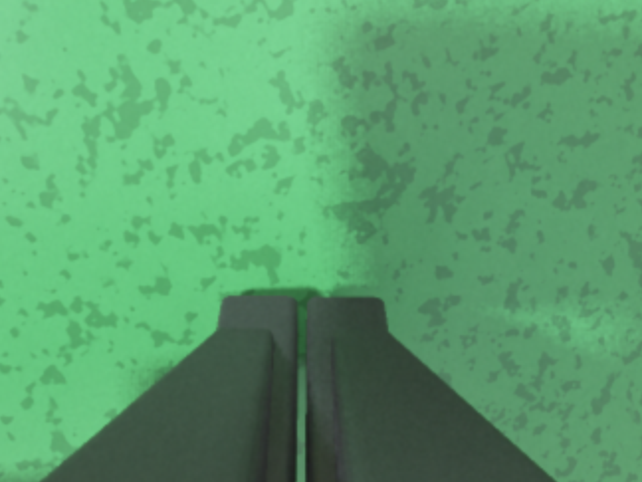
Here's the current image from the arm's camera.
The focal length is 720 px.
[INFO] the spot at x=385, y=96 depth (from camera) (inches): 3
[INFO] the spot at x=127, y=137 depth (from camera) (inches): 3
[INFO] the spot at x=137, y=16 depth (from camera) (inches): 3
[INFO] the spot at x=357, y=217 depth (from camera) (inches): 3
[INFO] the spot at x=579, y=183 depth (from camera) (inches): 4
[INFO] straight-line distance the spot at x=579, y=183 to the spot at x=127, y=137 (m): 0.05
